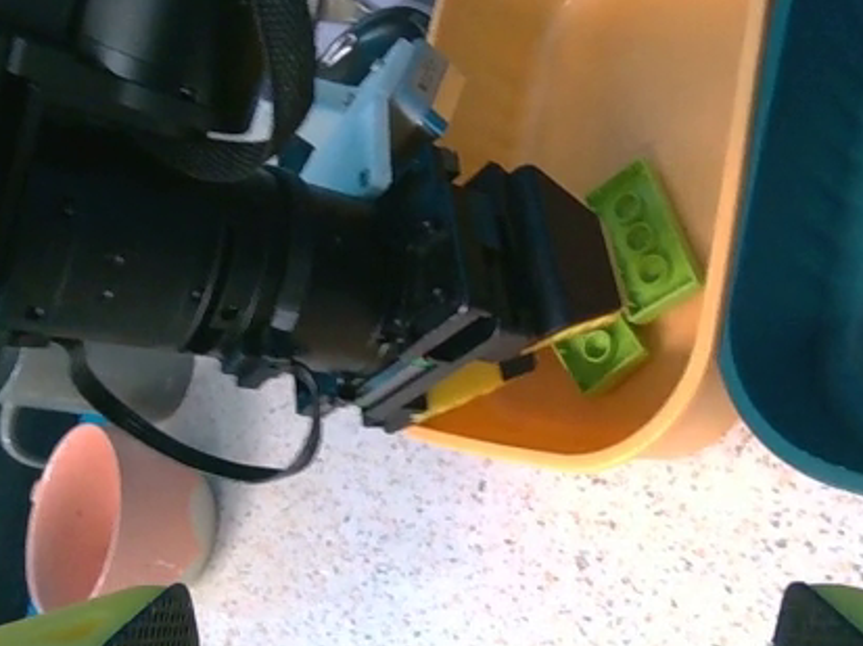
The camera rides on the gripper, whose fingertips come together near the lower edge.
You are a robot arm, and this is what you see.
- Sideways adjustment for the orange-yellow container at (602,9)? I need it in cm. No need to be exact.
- right by 6 cm
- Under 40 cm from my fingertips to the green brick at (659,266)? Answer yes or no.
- yes
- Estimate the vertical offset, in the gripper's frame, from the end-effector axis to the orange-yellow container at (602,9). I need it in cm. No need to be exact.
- up by 3 cm
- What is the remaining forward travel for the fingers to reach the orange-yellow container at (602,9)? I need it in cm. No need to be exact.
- 35 cm
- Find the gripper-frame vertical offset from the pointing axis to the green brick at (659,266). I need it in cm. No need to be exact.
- down by 5 cm
